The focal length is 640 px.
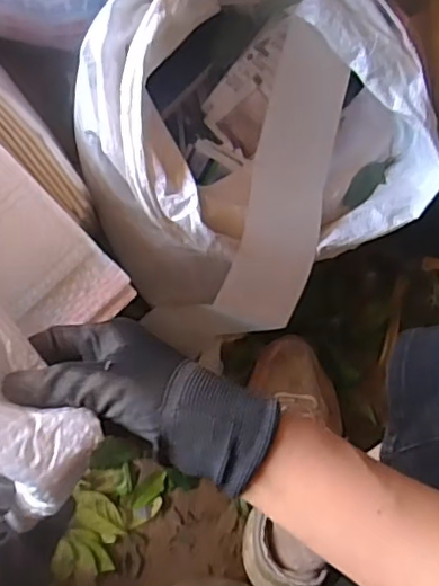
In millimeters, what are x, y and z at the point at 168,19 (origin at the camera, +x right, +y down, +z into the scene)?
(-40, -211, 498)

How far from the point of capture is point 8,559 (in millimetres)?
353

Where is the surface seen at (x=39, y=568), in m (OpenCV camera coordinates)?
(-0.108, 0.166, 0.376)

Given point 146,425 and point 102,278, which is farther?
point 102,278

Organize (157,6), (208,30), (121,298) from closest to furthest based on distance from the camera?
1. (157,6)
2. (121,298)
3. (208,30)

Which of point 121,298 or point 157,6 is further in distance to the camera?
point 121,298

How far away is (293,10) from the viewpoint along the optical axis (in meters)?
0.561

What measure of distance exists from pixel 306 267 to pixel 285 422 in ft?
0.826

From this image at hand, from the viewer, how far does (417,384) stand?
1.746ft

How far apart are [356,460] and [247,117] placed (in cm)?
37.2

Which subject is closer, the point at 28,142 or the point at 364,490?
the point at 364,490

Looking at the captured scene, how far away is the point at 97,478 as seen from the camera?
69.1cm

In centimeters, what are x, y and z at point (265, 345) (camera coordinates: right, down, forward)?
(5.1, 6.0, 73.4)

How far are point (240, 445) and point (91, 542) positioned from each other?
419 millimetres

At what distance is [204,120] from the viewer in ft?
2.036

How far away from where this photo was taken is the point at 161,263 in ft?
2.090

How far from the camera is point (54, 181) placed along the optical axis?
1.831 feet

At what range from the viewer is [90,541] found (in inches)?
26.74

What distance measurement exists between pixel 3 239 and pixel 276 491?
0.306 m

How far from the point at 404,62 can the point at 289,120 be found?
0.358 ft

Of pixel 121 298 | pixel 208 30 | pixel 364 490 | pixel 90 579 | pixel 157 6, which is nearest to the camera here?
pixel 364 490

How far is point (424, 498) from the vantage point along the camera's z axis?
34.2 cm

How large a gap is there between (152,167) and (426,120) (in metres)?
0.245
